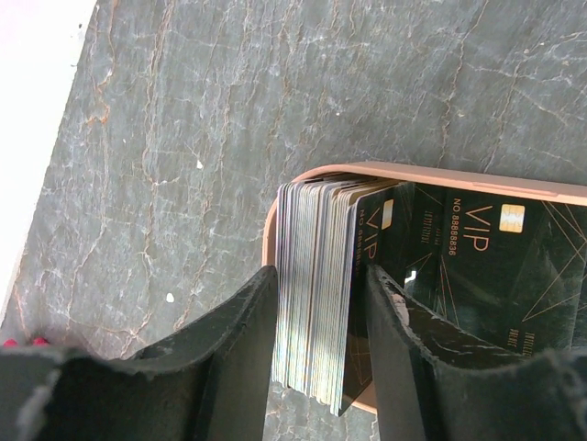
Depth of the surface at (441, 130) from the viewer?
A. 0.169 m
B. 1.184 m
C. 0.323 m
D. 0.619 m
A
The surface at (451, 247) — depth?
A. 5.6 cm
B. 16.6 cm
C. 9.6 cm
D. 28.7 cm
B
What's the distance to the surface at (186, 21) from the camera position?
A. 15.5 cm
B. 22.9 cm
B
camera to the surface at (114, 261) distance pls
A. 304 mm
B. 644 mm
A
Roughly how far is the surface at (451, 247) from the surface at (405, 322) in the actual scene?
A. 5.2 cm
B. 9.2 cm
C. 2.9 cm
B
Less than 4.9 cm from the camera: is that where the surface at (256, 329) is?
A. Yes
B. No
B
